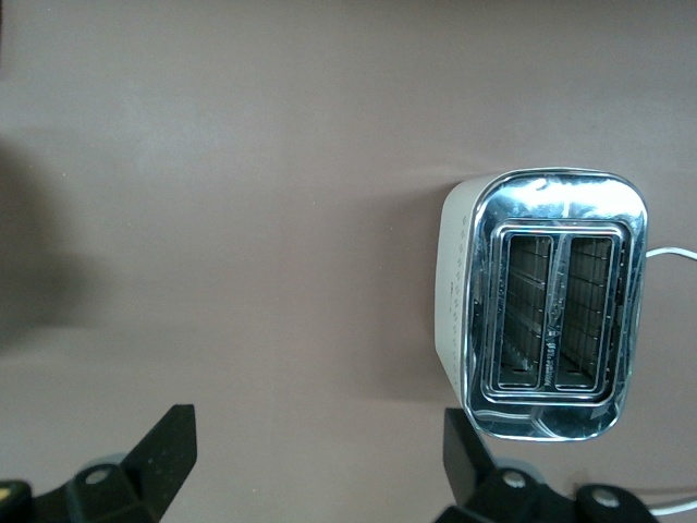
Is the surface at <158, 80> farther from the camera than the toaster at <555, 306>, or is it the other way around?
the surface at <158, 80>

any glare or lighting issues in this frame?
Yes, there's a bright reflection on the shiny metal and soft shadows on the surface.

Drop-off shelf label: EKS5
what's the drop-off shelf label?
EKS5

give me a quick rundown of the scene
A two-slot toaster with a shiny chrome top and pale sides sits at the right on a plain greyish-beige surface. Two black gripper fingers reach in from the bottom edge, and a white cord is visible at the right. The rest of the surface is mostly empty apart from some soft shadows.

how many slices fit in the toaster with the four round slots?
The toaster has two long rectangular slots, not four round ones.

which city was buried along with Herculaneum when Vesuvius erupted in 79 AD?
Pompeii

